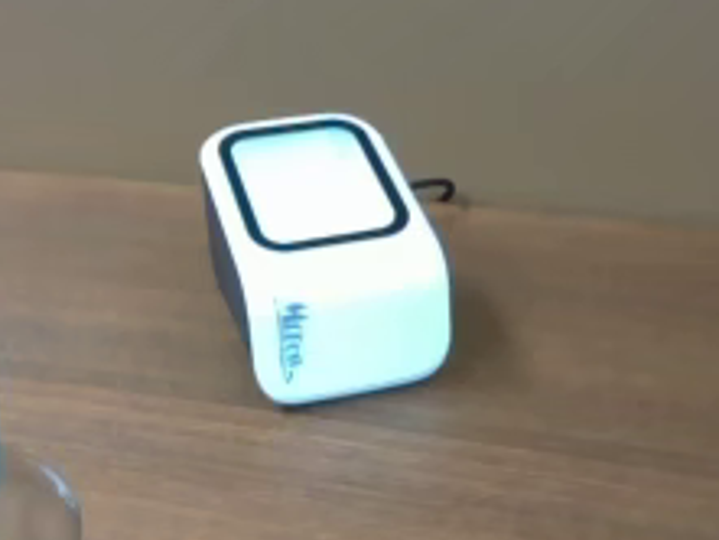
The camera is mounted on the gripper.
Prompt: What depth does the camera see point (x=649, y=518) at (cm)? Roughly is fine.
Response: 39 centimetres

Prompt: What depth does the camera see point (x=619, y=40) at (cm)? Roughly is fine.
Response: 58 centimetres

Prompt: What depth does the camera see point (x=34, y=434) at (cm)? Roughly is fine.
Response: 44 centimetres

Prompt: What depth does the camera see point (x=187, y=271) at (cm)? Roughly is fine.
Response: 57 centimetres

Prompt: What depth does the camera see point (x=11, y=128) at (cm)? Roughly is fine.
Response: 69 centimetres

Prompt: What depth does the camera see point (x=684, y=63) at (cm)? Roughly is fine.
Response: 58 centimetres

